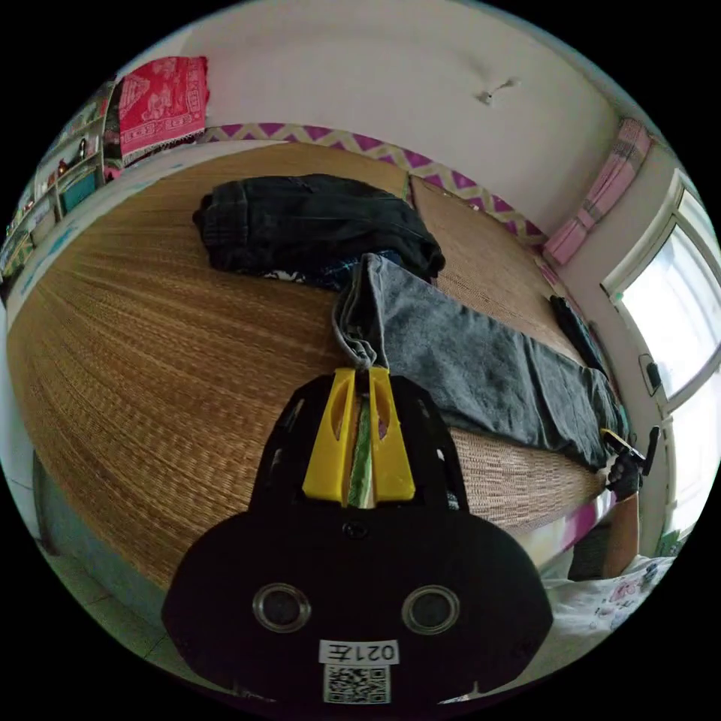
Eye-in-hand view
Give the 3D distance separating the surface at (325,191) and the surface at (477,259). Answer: Around 0.505 meters, point to point.
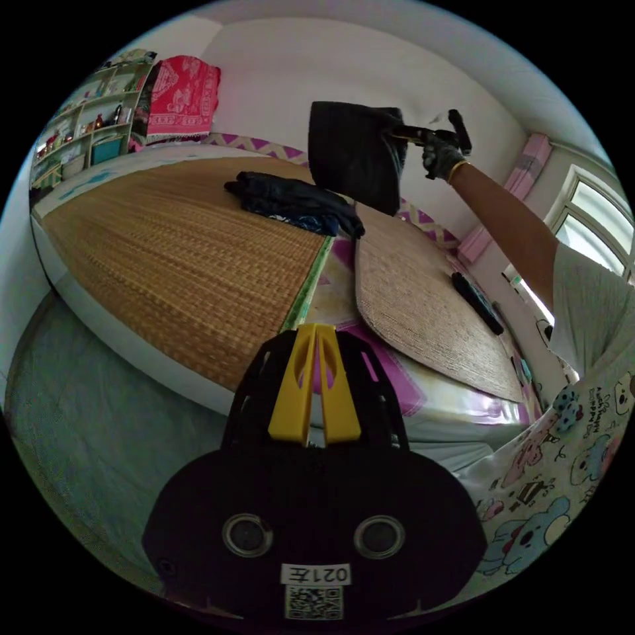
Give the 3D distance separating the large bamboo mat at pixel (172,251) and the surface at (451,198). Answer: Around 2.522 meters, point to point.
